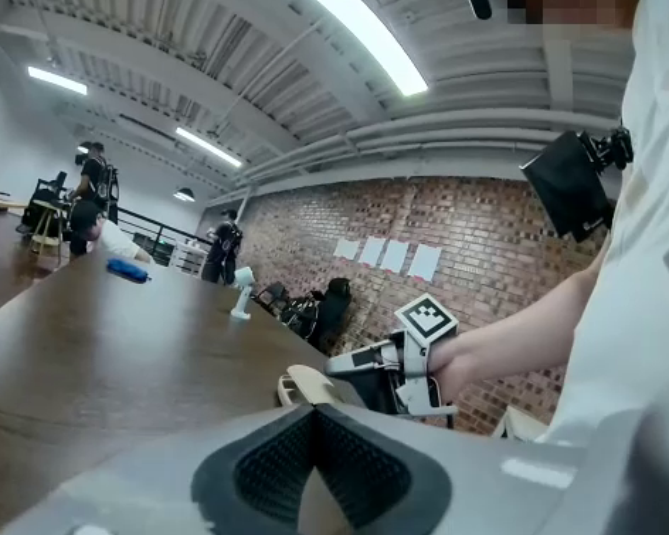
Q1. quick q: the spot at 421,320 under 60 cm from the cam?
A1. yes

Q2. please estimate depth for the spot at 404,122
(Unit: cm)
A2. about 181.9 cm

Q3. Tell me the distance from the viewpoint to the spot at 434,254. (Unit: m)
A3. about 1.756 m

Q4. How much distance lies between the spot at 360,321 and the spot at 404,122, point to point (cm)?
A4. about 189.0 cm

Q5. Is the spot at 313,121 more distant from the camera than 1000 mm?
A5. yes

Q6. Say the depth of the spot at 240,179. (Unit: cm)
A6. about 472.5 cm

